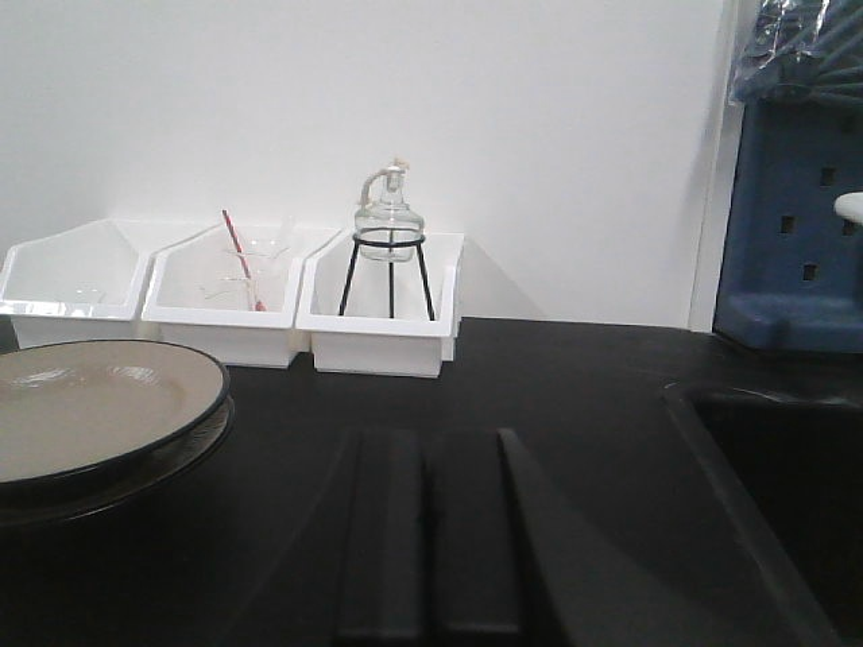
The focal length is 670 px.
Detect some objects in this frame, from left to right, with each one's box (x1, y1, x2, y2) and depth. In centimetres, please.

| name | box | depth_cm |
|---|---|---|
| beige round plate | [0, 341, 228, 484] | 49.0 |
| white plastic bin | [0, 220, 210, 348] | 82.2 |
| white plastic bin | [142, 222, 338, 368] | 74.4 |
| white plastic bin | [297, 232, 464, 377] | 66.9 |
| glass jug | [355, 158, 425, 263] | 70.9 |
| blue plastic container | [715, 102, 863, 353] | 80.5 |
| clear plastic bag | [731, 0, 863, 109] | 67.3 |

